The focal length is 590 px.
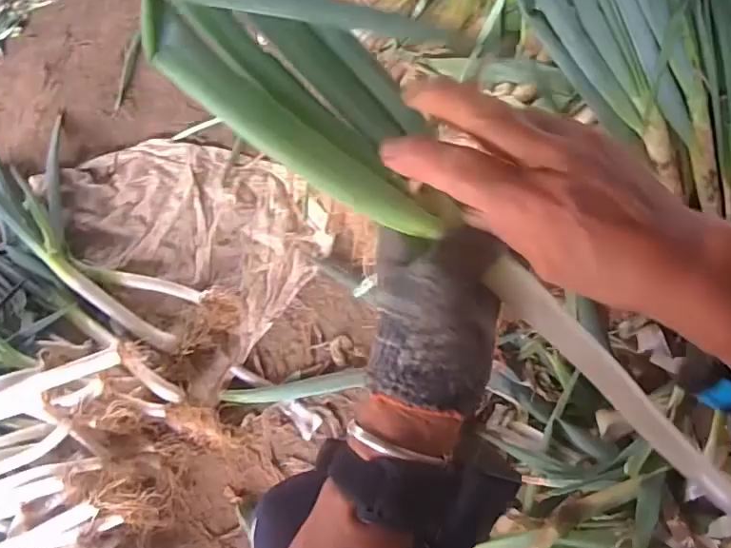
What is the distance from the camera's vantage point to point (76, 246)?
3.716 ft

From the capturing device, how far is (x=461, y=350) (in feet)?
0.92

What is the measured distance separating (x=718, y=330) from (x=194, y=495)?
2.685ft

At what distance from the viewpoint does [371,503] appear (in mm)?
277

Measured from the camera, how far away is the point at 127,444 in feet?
2.78

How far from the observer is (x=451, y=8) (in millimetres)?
767

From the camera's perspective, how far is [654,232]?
225 millimetres

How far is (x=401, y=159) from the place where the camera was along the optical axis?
0.26 m

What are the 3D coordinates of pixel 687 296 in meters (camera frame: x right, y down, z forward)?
(0.136, 0.010, 0.222)

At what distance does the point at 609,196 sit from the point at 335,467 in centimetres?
18.9

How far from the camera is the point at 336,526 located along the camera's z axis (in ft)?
0.92

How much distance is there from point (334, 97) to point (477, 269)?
12.1cm

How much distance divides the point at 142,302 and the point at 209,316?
0.16 m

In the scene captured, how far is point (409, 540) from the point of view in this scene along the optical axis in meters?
0.29

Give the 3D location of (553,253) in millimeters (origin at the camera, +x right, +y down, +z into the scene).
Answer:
(81, -9, 242)

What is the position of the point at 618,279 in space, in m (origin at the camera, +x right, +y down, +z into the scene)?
(0.107, 0.003, 0.233)
